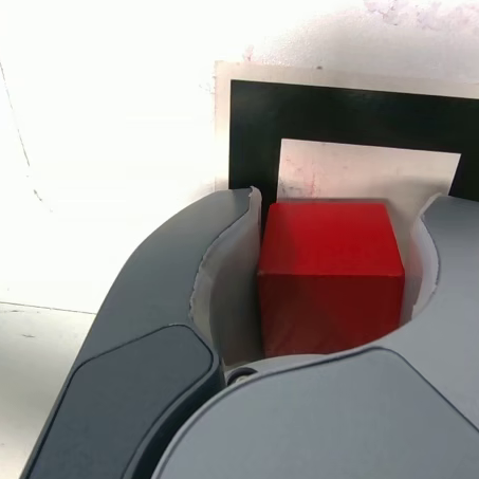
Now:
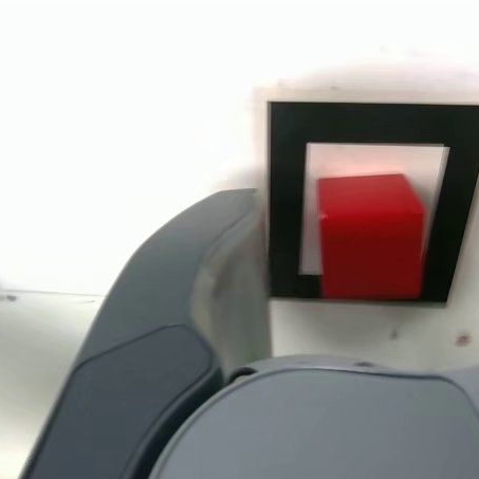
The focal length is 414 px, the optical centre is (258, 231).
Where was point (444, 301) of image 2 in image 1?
hidden
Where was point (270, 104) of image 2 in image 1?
[233, 83]
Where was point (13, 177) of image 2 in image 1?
out of view
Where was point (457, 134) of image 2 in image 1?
[474, 140]
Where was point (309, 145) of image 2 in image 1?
[284, 142]
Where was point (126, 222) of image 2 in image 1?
[53, 224]
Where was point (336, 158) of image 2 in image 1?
[318, 160]
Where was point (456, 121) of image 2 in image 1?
[475, 121]
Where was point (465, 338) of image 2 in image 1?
hidden
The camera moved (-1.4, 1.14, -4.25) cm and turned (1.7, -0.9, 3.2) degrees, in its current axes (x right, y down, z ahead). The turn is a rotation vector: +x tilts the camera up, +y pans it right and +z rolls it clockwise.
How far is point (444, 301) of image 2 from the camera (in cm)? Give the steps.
Same point in image 1: hidden, so can't triangulate
Depth ≈ 22.5 cm
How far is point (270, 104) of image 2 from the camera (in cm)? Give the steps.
Same point in image 1: (233, 83)
Lens distortion: small
Corrected for the turn = (233, 83) rotated by (-1.7, 0.9, -3.2) degrees = (232, 98)
Parallax in x = 232 - 270 = -38 px
Pixels from centre = 232 - 258 = -26 px
Depth = (focal length × move right - pixels from centre × move ahead) / parallax = (414 × (-1.4) - (-26) × (-4.25)) / (-38) = (-579.6 - 110.5) / (-38) = -690.1 / (-38) = 18.2 cm
